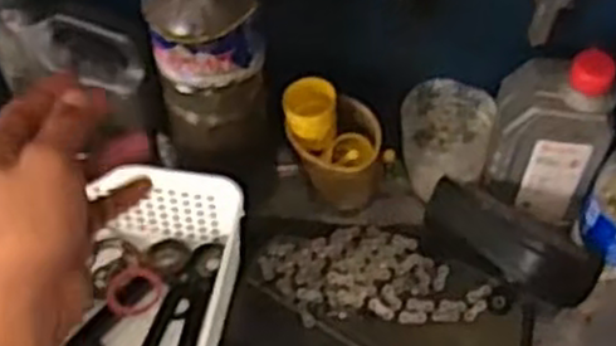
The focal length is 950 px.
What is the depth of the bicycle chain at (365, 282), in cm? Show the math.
Edge pixels: (255, 265), (496, 285)
True size ≈ 18.7 cm
Size in pixels = sqrt((496 - 255)^2 + (285 - 265)^2) = 242 px
Depth = focal length * true size / size in pixels = 950 * 18.7 / 242 = 73.4 cm
